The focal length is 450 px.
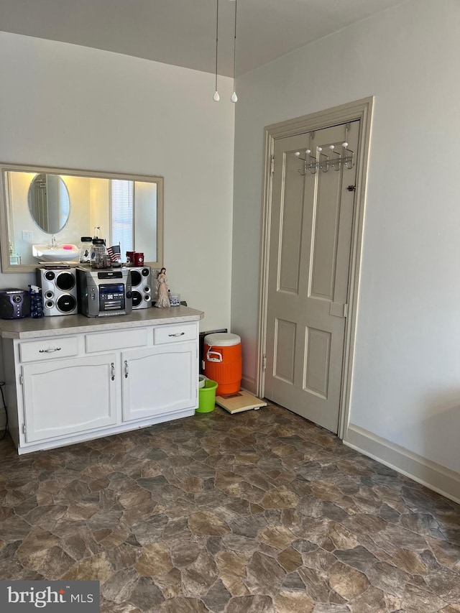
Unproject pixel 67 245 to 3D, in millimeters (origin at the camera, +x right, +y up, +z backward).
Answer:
(-1174, 441, -3271)

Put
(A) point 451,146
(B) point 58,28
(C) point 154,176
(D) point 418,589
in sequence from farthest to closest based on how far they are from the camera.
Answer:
(C) point 154,176 > (B) point 58,28 > (A) point 451,146 > (D) point 418,589

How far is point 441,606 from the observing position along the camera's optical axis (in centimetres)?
180

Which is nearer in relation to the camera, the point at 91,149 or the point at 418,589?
the point at 418,589

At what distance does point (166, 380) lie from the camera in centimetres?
329

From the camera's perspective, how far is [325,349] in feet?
10.6

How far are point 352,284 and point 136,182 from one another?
182 cm

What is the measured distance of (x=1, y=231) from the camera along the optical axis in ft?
10.0

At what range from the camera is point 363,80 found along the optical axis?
2.78 meters

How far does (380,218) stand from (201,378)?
188 cm

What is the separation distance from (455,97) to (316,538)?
2.31 metres

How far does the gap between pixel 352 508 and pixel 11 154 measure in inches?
120

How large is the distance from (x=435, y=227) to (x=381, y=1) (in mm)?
1290

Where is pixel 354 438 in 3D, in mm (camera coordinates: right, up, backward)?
(837, -888, -3045)

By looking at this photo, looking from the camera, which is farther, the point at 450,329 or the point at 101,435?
the point at 101,435

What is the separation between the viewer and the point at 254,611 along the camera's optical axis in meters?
1.77

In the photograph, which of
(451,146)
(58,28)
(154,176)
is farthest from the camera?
(154,176)

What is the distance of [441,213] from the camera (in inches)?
95.6

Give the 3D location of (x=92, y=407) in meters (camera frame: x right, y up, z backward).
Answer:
(-0.91, -0.67, -3.01)

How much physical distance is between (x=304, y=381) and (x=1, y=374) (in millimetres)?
2192

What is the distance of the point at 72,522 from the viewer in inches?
88.6

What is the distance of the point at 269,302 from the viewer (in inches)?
147

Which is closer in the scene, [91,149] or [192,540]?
[192,540]
